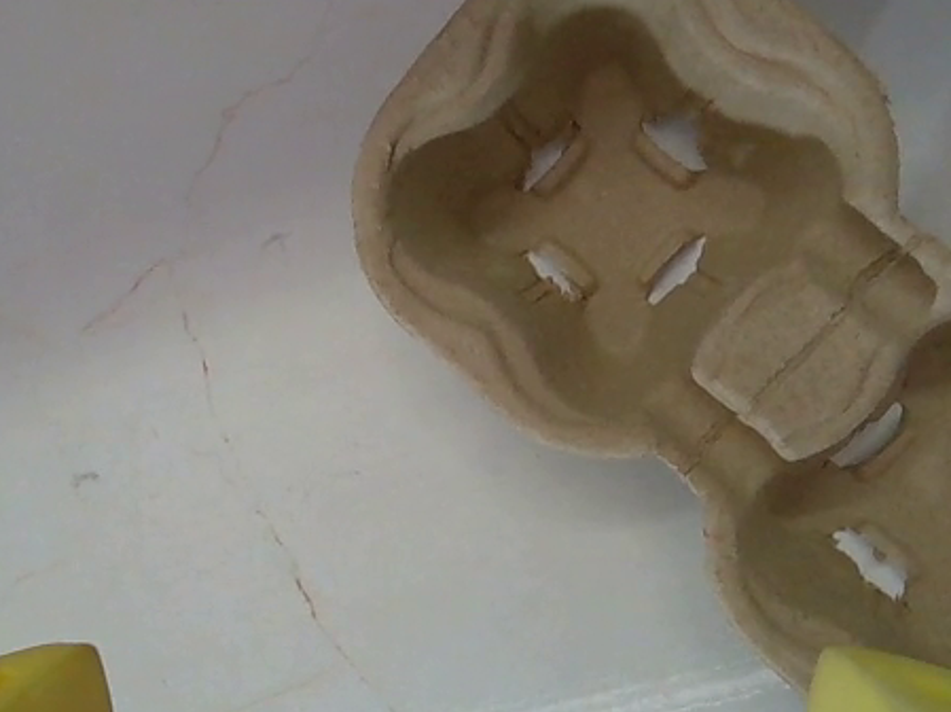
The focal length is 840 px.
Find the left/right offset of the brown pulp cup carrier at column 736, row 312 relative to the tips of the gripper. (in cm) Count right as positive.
5.9
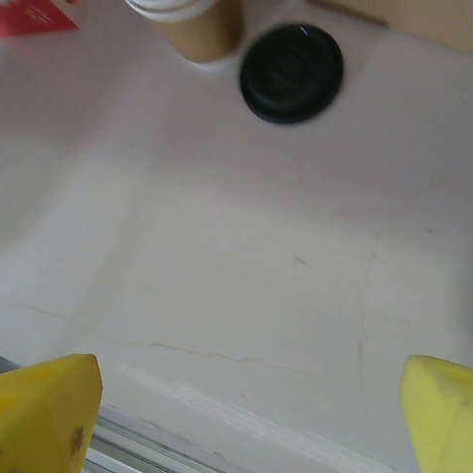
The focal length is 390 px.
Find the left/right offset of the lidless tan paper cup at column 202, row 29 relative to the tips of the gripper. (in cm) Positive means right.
-3.6
